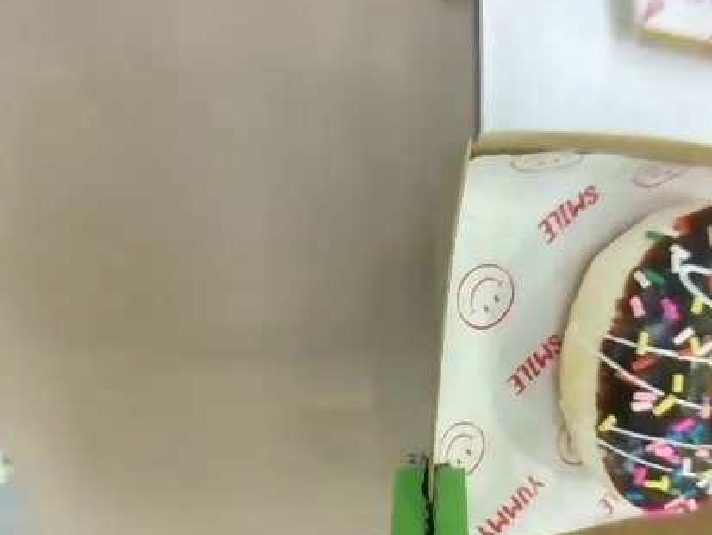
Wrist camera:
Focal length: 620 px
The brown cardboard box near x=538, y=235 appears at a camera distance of sixteen centimetres.
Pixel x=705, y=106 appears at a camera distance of twenty-six centimetres.
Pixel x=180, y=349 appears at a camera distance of thirty centimetres.
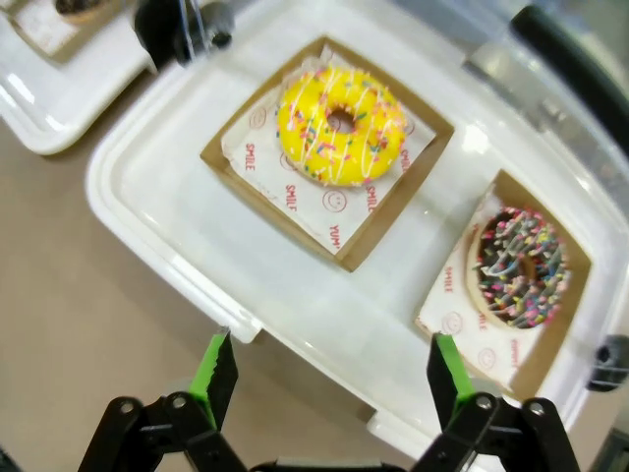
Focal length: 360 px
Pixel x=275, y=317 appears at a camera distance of twenty-four centimetres.
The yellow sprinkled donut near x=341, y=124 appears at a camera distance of twenty-five centimetres.
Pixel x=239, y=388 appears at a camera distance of twenty-four centimetres.
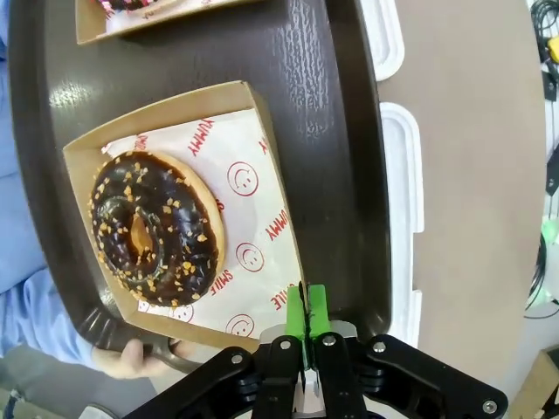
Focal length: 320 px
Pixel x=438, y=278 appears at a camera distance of forty-five centimetres.
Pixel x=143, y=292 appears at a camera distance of sixteen centimetres.
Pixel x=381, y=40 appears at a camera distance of thirty-five centimetres.
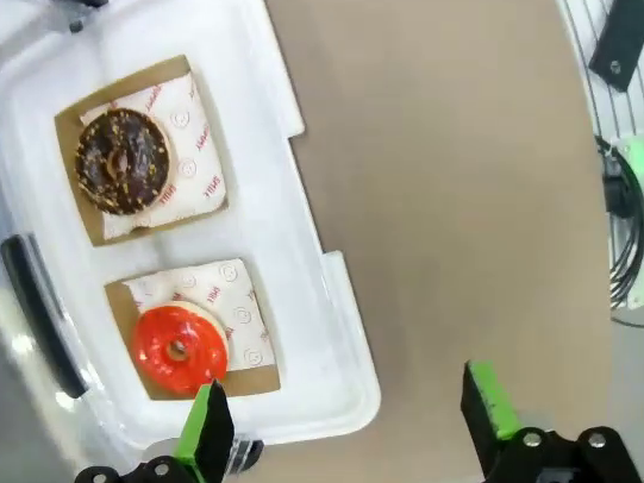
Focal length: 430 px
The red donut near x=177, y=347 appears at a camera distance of thirty-seven centimetres.
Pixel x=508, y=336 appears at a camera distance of thirty-eight centimetres.
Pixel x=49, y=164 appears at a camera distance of thirty-seven centimetres.
